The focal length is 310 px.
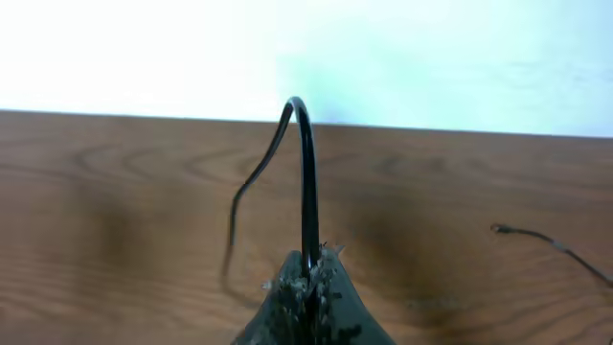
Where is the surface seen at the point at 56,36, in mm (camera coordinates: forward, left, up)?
(448, 361, 196)

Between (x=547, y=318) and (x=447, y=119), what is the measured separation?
0.331m

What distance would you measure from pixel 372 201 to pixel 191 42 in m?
0.362

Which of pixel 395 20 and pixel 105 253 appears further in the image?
pixel 105 253

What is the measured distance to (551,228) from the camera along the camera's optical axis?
0.477 m

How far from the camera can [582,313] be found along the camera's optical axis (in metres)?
0.412

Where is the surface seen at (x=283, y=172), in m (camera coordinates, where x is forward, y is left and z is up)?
(0.524, 0.033, -0.003)

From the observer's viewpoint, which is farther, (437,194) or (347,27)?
(437,194)

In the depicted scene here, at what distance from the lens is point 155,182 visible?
509 mm

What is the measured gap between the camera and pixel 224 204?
1.606 ft

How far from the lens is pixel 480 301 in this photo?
418 mm

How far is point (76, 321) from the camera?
39.7 cm

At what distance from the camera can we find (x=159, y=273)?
431 mm

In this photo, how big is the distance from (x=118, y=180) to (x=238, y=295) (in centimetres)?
28.1

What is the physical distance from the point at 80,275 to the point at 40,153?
25.3 cm

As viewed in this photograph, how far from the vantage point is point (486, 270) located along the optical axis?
0.441 meters

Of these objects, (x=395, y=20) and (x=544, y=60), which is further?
(x=544, y=60)

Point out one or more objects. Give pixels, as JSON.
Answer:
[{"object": "black cable", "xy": [306, 153]}]
